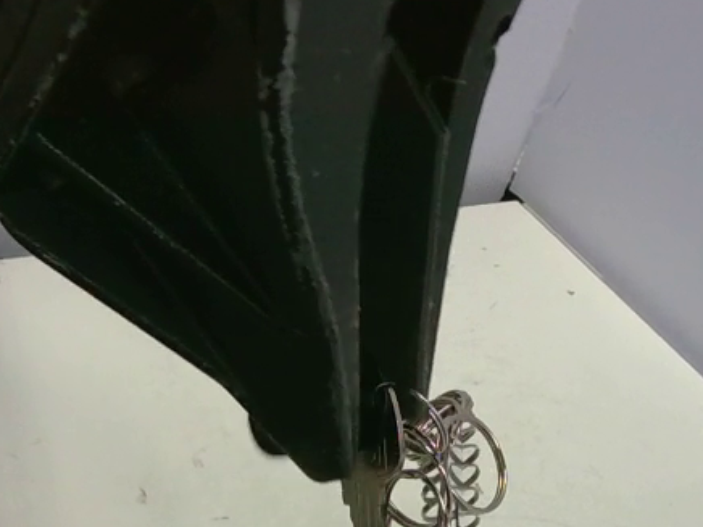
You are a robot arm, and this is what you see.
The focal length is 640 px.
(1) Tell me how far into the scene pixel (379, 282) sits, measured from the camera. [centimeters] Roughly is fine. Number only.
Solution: 12
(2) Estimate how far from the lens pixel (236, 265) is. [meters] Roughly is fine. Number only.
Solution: 0.10
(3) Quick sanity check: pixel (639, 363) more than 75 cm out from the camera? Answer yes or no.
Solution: No
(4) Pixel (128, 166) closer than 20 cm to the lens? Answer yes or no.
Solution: Yes
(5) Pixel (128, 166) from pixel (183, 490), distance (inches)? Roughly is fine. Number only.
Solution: 16
